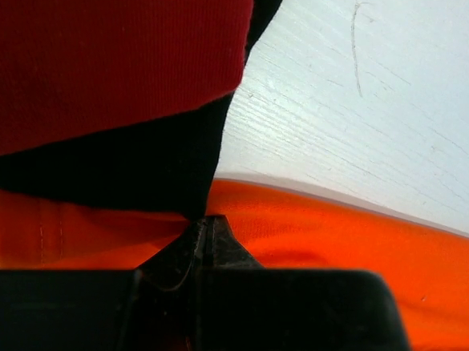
Operator: how far is the hand from the orange cloth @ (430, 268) at the finger tips
No need to be exact.
Robot: about 16 centimetres
